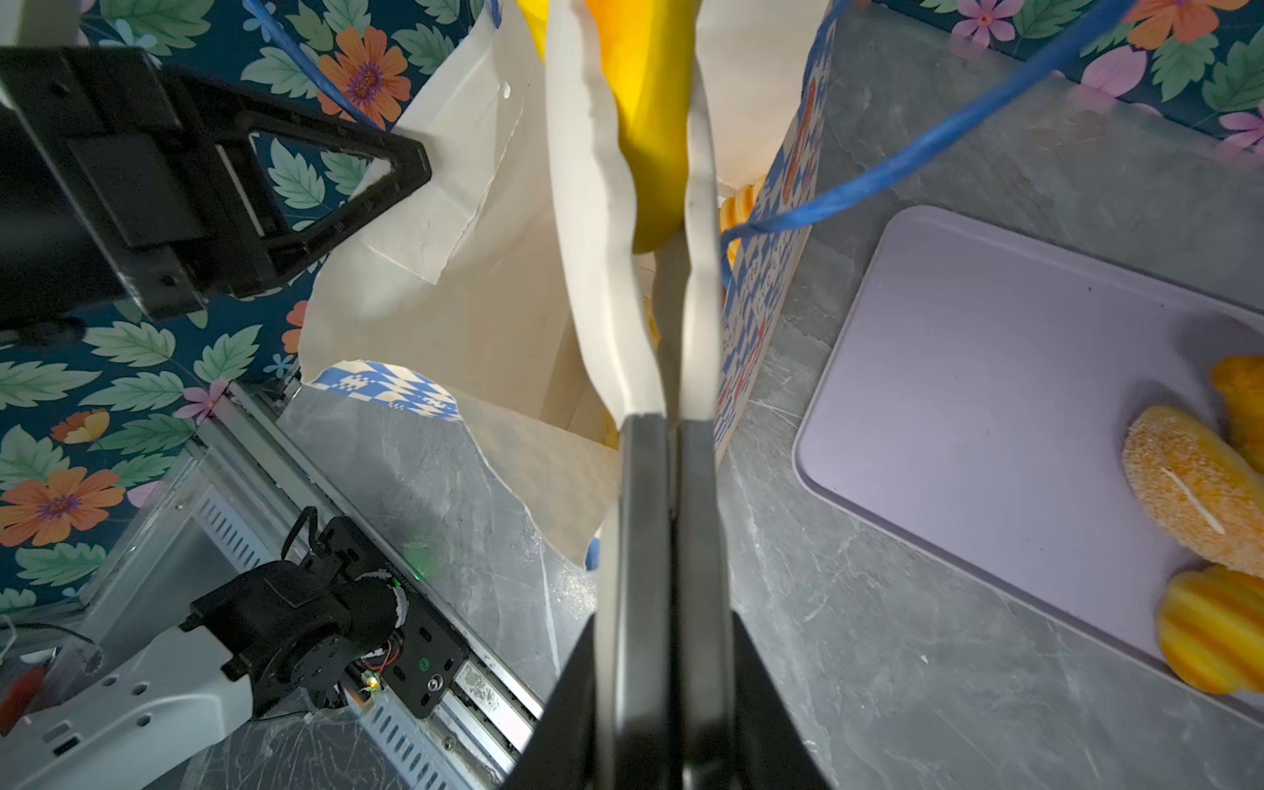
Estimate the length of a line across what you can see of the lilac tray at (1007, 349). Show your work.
True size ≈ 27.3 cm
Edge pixels: (976, 576), (1087, 257)
Size in the image = √((1087 - 976)² + (576 - 257)²) = 338 px
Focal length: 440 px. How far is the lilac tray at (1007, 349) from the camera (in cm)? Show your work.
Depth = focal length · true size / size in the image = 440 · 27.3 / 338 = 35.5 cm
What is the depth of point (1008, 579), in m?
0.351
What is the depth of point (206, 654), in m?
0.278
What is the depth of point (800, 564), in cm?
38.1
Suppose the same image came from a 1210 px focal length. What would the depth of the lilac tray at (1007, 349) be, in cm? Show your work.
Depth = focal length · true size / size in the image = 1210 · 27.3 / 338 = 97.7 cm
